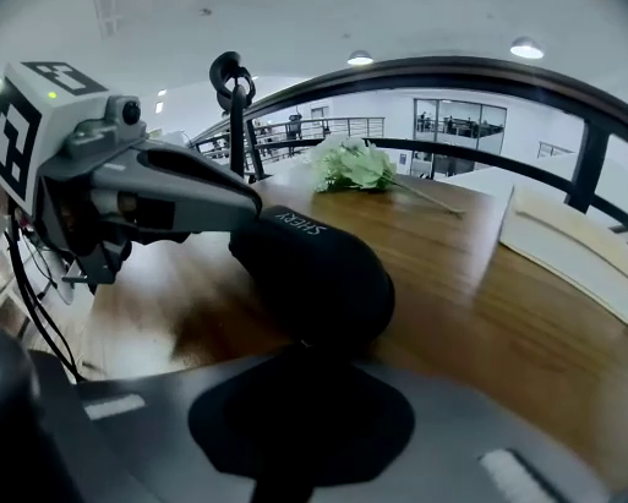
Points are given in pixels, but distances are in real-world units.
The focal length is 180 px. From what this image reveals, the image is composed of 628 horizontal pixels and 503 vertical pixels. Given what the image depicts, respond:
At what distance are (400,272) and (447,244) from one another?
0.075 metres

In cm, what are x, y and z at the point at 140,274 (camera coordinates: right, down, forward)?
(-23.5, 3.0, 19.4)

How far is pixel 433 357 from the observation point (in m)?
0.092

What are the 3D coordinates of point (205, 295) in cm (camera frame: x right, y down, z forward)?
(-10.2, 4.1, 15.5)

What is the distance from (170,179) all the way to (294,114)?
18.431 feet

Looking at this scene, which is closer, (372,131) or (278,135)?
(278,135)

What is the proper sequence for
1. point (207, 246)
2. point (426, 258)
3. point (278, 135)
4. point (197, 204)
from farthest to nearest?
point (278, 135), point (207, 246), point (426, 258), point (197, 204)

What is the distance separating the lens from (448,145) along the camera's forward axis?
0.385 meters

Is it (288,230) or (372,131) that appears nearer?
(288,230)

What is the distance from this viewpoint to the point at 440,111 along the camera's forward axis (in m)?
3.835

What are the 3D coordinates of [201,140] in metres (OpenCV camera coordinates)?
(-1.080, -1.082, 1.472)

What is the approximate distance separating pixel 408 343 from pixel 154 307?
0.225m

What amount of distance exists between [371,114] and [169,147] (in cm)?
632.0

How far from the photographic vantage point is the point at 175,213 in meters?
0.086

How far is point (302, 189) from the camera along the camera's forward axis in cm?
36.0

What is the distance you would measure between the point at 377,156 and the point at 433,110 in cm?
615.2

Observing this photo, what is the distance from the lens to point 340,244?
0.114 m

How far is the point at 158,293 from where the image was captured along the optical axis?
0.536ft

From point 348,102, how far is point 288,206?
241.34 inches

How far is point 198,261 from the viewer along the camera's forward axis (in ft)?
0.662

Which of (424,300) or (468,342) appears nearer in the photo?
(468,342)

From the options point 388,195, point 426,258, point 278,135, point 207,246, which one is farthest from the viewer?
point 278,135

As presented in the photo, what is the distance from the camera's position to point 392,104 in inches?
173.53
